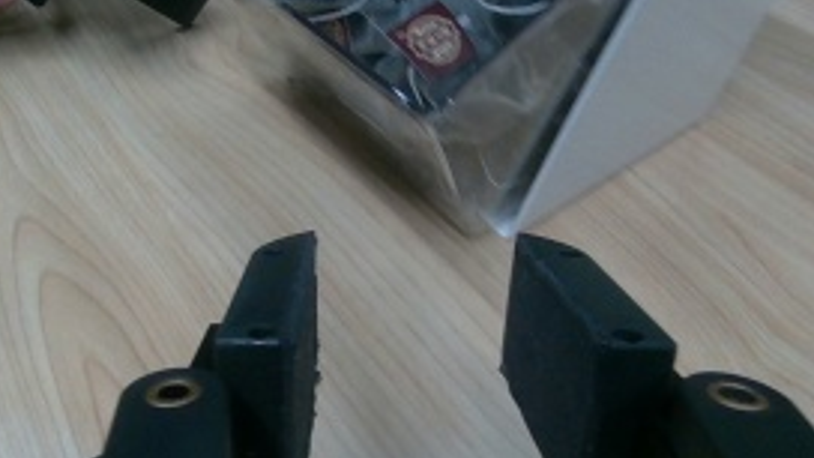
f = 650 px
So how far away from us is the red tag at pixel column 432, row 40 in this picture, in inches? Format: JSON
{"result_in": 6.9}
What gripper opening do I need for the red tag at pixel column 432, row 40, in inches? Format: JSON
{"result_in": 0.6}
